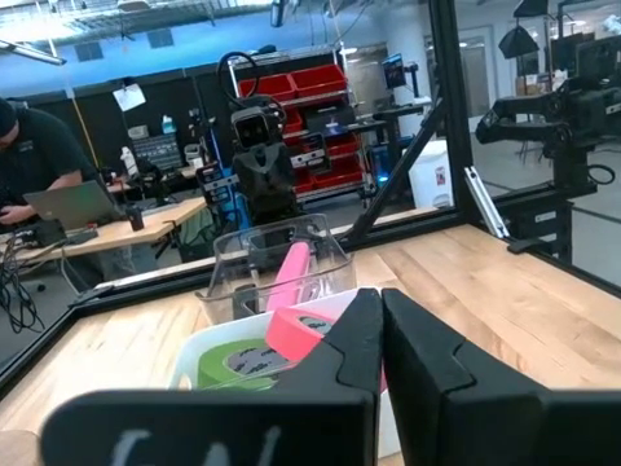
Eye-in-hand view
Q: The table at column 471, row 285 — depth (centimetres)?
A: Somewhere near 54.7cm.
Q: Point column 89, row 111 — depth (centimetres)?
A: Somewhere near 443.1cm.
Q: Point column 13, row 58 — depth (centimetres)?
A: Somewhere near 447.5cm.
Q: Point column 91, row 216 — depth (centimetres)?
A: Somewhere near 228.0cm.
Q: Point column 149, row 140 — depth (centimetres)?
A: Somewhere near 438.3cm.
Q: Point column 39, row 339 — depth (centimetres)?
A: Somewhere near 66.5cm.
